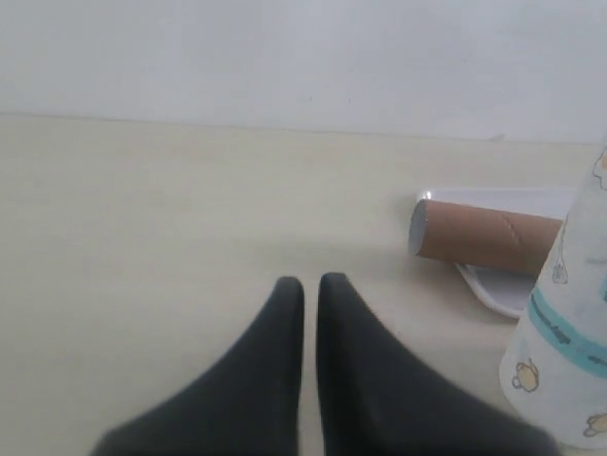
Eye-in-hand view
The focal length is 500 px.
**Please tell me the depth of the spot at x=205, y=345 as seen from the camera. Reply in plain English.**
Around 0.358 m.

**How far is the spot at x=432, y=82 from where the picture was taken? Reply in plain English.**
About 0.662 m.

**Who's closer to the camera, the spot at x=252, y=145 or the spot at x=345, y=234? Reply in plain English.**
That's the spot at x=345, y=234.

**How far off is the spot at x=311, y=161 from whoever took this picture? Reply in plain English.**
About 0.613 m.

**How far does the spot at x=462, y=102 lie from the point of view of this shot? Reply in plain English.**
Roughly 0.681 m.

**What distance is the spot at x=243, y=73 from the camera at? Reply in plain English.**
Its depth is about 0.642 m.

